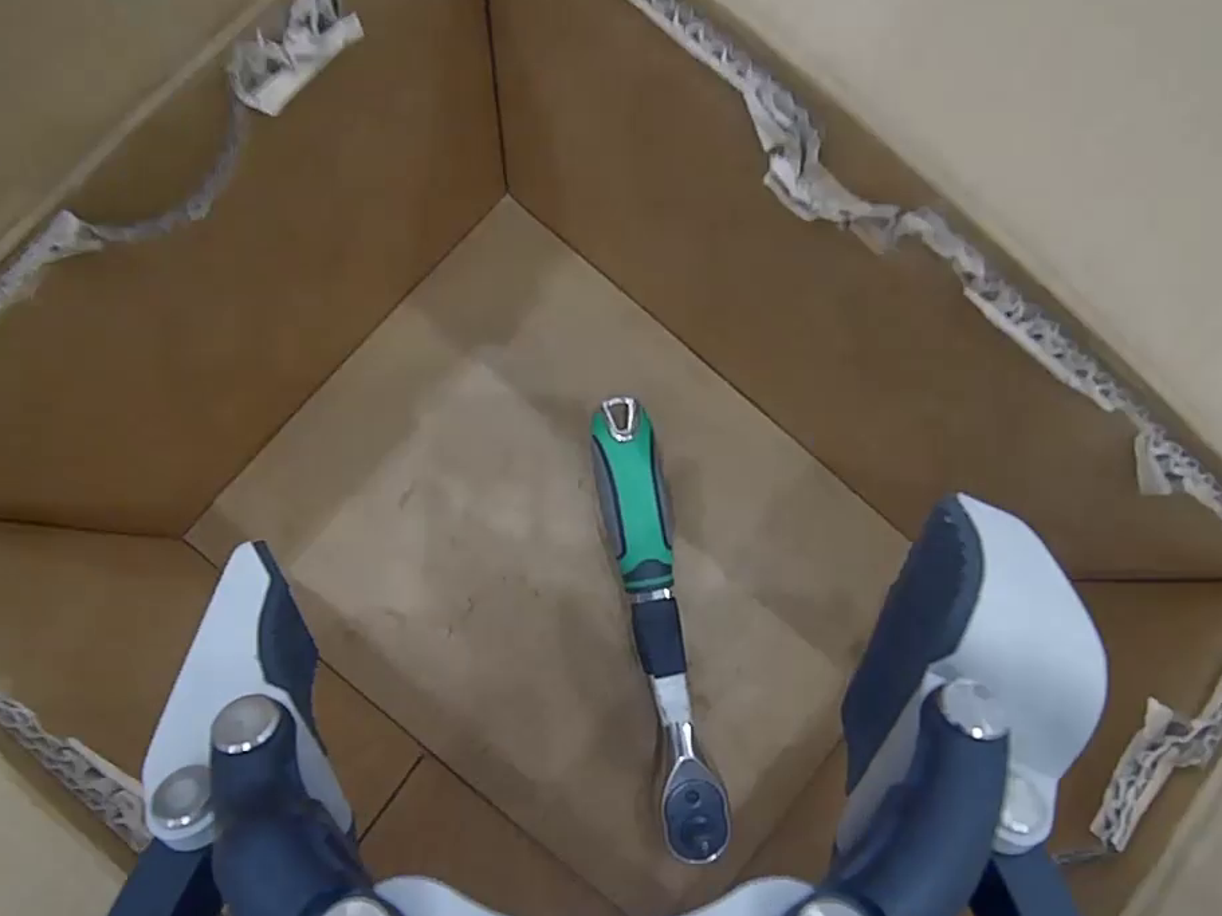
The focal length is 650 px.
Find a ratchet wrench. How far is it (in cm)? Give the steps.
Position in the image: (649, 602)
Edge pixels: (614, 398), (705, 864)
Apparent size = sqrt((705 - 614)^2 + (864 - 398)^2) = 475 px
Real size ≈ 19.6 cm
Distance = focal length * real size / apparent size = 650 * 19.6 / 475 = 26.8 cm
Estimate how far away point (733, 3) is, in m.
0.16
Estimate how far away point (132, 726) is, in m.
0.16
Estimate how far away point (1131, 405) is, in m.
0.17
